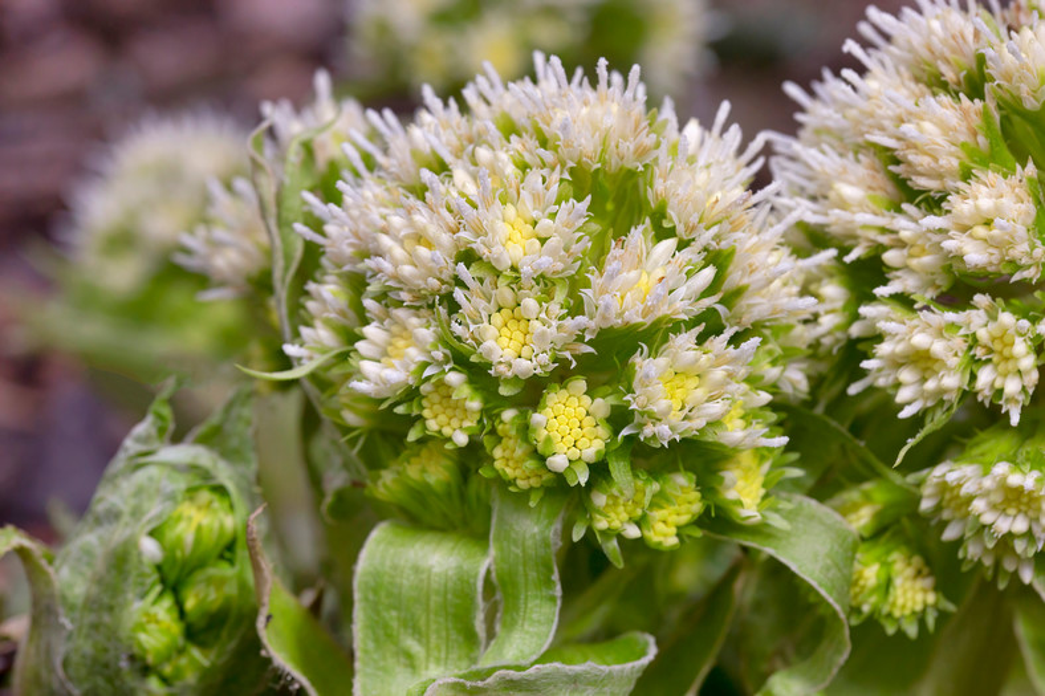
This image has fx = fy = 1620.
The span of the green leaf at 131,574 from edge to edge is 1.9 cm.
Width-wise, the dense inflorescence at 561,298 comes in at 4.9 cm.
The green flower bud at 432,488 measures 1.1 cm across.
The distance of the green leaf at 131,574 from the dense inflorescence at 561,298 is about 5.5 cm.
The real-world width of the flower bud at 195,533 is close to 0.7 cm.
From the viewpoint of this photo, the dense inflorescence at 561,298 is 14.8 cm away.
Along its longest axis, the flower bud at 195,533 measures 1.1 cm.
